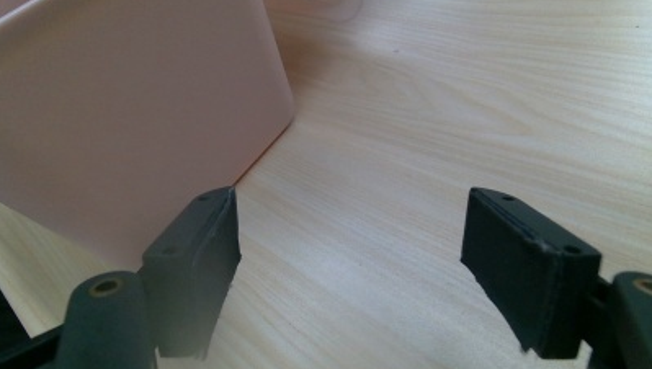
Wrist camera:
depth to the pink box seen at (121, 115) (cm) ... 14.5
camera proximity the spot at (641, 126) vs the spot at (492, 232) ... spot at (492, 232)
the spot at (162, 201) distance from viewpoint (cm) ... 18.0
